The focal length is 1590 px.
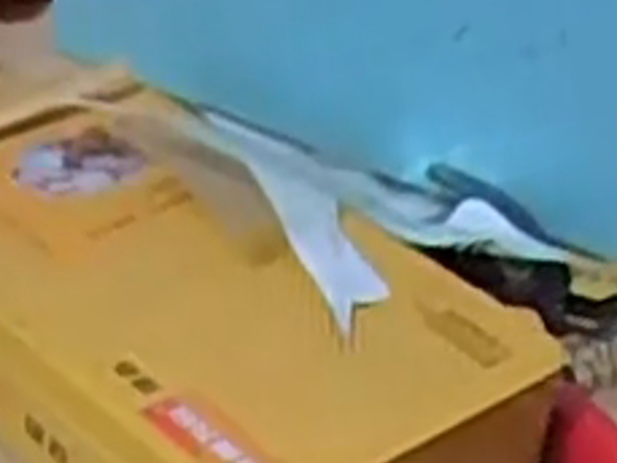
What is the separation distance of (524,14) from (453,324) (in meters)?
0.120

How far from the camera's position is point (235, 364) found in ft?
1.182

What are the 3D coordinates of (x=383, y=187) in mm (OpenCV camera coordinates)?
(23, -14, 500)

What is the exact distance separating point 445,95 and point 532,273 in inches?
2.69

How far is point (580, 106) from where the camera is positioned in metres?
0.479

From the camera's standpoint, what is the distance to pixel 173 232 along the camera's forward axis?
1.331ft

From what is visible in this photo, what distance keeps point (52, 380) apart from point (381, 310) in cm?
8.2

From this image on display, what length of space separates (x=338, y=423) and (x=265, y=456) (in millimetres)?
20

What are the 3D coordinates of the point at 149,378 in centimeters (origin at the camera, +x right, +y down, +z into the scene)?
(-3.6, 3.3, 35.3)

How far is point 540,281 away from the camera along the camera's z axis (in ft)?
1.438

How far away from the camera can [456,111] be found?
0.479 meters

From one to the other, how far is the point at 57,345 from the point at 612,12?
0.654ft

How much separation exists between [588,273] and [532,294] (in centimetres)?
2.1

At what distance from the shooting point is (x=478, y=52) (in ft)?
1.552

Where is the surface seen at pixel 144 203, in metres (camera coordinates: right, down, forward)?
(-0.043, -0.007, 0.415)

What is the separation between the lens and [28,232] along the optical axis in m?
0.402

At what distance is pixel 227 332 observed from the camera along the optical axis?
1.222ft

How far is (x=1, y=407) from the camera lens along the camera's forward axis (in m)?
0.378
